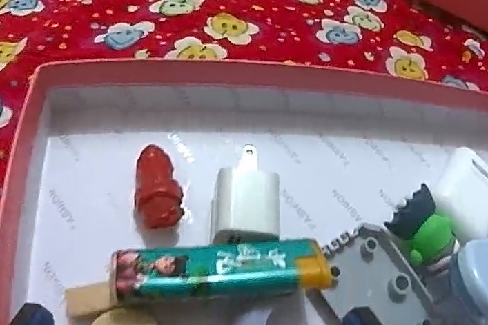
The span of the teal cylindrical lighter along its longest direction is 78 mm.
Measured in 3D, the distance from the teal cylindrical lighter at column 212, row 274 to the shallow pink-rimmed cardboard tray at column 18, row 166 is 87 mm.
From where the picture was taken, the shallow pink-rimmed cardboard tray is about 159 mm away.
